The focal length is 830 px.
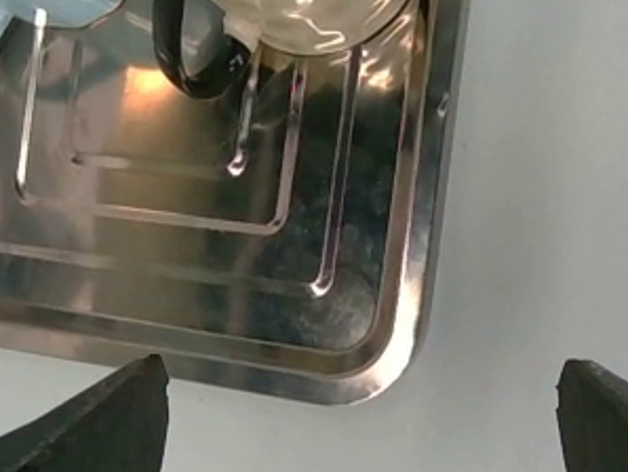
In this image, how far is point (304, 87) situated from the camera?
0.345 metres

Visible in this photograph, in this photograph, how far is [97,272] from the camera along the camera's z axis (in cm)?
37.0

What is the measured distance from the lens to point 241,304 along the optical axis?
0.347 meters

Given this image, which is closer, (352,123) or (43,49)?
(352,123)

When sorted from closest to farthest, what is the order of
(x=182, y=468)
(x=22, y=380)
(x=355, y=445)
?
(x=355, y=445) < (x=182, y=468) < (x=22, y=380)

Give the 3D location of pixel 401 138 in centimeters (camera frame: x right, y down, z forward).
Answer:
(3.5, -3.9, 32.9)

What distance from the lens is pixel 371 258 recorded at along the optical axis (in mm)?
331

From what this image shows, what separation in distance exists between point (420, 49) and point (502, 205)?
7.0 cm

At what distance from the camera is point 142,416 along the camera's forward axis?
135mm

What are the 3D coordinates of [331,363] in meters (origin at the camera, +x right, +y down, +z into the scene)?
(0.007, 0.051, 0.330)

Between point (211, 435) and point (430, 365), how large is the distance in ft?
0.327

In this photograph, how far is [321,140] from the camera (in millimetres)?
341

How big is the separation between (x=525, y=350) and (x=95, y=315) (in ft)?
0.613

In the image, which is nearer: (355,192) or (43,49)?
(355,192)

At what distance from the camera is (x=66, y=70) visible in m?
0.381

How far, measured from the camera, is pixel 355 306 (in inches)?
13.05

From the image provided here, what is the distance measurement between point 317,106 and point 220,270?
80 millimetres

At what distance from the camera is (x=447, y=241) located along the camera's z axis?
32.2cm

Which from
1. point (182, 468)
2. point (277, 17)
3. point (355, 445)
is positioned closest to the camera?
point (277, 17)

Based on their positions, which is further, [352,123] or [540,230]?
[352,123]

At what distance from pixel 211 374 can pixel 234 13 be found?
142mm

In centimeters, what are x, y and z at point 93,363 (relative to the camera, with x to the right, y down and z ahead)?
(-9.5, 5.5, 35.9)

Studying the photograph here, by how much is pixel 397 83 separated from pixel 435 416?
133 millimetres
